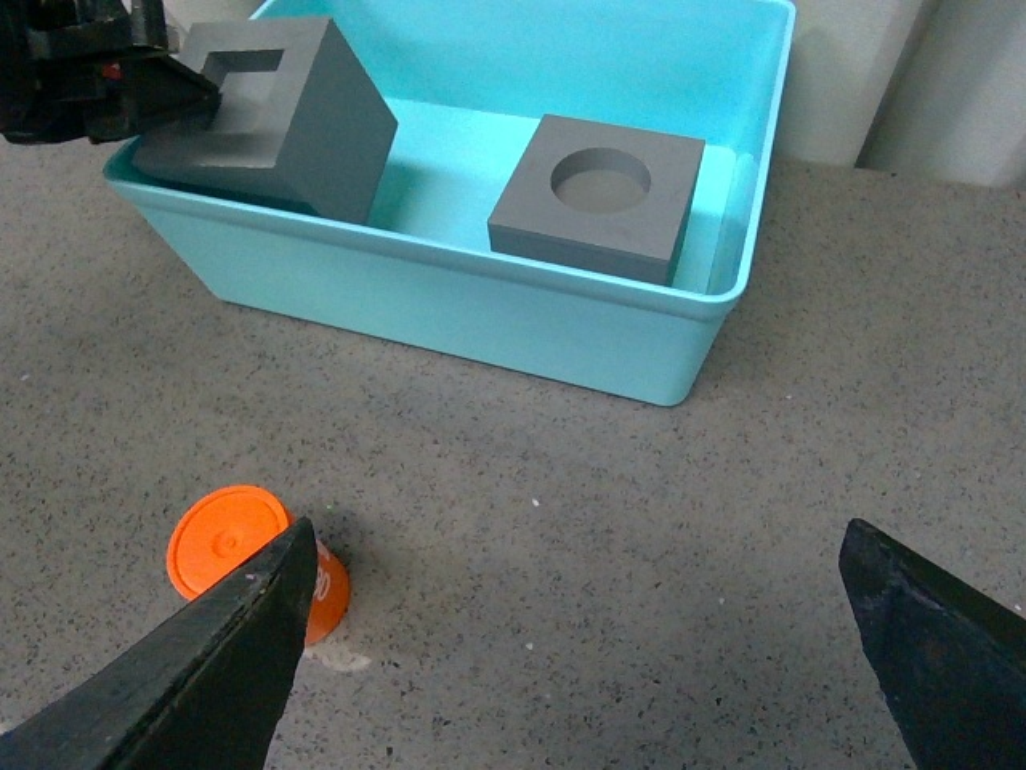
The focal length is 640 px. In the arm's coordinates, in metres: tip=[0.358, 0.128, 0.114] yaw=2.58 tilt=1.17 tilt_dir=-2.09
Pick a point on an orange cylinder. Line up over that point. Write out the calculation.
Orange cylinder: pixel (236, 520)
Spot straight below the gripper: (575, 737)
Error right in the image ≈ -0.121 m
Error up in the image ≈ 0.060 m
Image right, in the arm's axes = (cos(yaw), sin(yaw)) = (cos(2.58), sin(2.58)) = (-0.846, 0.533)
Image up, in the arm's axes = (-sin(yaw), cos(yaw)) = (-0.533, -0.846)
Move = error right × image right + error up × image up = -0.121 × (-0.846, 0.533) + 0.060 × (-0.533, -0.846) = (0.070, -0.115) m
Goal = tip + move = (0.358, 0.128) + (0.070, -0.115) = (0.428, 0.013) m
Distance to move = √(0.070² + (-0.115)²) = 0.135 m
Already lined up (within 0.02 m)? 0.135 ≥ 0.02, so no
